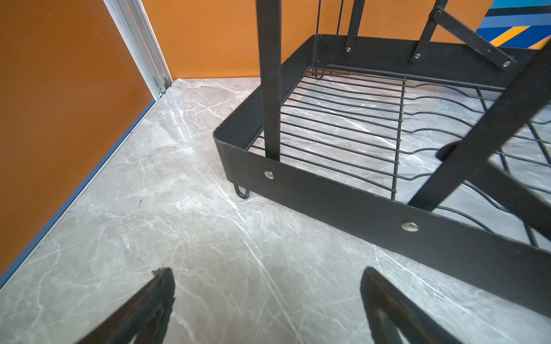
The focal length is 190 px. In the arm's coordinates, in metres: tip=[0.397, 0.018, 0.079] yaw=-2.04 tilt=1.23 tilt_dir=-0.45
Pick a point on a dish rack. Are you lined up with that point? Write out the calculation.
Dish rack: at (393, 136)
Spot straight below the gripper: (272, 309)
Error right in the image ≈ 0.160 m
Error up in the image ≈ 0.169 m
Image right, in the arm's axes = (cos(yaw), sin(yaw)) = (cos(-2.04), sin(-2.04)) = (-0.452, -0.892)
Image up, in the arm's axes = (-sin(yaw), cos(yaw)) = (0.892, -0.452)
Move = error right · image right + error up · image up = 0.160 · (-0.452, -0.892) + 0.169 · (0.892, -0.452) = (0.078, -0.219) m
Target = tip + move = (0.397, 0.018) + (0.078, -0.219) = (0.475, -0.201) m
Length of the move = √(0.078² + (-0.219)²) = 0.232 m
Lined up (within 0.02 m)? 0.232 ≥ 0.02, so no
